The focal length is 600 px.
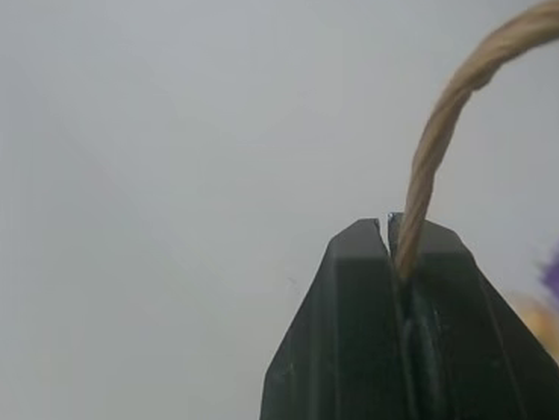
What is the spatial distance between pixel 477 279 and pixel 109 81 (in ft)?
2.61

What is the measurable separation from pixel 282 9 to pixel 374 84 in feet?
0.56

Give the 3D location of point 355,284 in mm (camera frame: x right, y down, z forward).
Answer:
(9, 9, 71)

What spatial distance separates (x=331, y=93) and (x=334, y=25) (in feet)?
0.36

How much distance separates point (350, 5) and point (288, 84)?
16.7 cm

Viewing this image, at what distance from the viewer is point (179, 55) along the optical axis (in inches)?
32.39

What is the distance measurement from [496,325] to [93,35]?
83.7 centimetres

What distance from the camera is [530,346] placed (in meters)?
0.07

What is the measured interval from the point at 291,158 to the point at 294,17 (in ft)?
0.71

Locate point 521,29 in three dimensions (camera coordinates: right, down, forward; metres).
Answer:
(0.026, -0.020, 0.062)

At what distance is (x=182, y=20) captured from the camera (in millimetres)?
834

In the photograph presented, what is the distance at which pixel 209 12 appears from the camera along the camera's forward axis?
84.2cm

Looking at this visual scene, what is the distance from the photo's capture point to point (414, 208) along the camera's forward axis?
2.99 inches

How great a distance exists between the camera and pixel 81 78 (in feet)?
2.64

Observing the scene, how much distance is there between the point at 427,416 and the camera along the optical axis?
0.06 m

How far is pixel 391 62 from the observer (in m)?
0.86

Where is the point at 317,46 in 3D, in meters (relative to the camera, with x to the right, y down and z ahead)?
(0.055, -0.237, 0.852)

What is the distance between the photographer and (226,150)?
0.80 m
